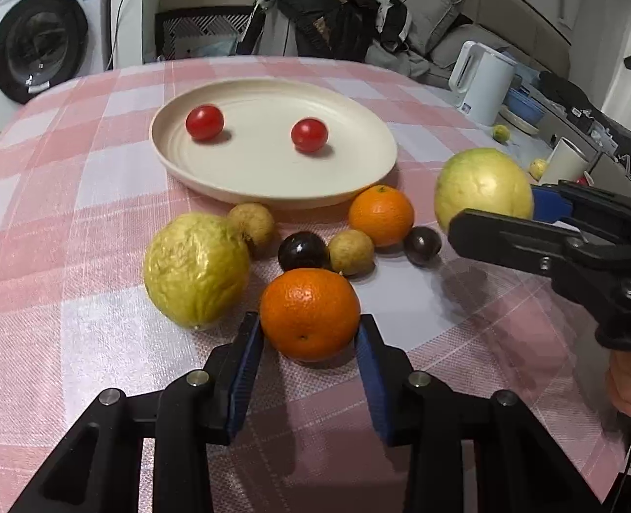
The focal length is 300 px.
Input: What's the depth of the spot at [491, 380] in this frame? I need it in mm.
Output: 139mm
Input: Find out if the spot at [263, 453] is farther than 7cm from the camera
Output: yep
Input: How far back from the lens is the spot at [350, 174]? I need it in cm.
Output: 22.2cm
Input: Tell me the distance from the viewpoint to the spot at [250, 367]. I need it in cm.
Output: 9.4cm
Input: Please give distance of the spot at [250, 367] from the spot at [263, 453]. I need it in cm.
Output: 4.3cm
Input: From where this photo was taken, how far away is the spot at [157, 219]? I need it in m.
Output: 0.165m
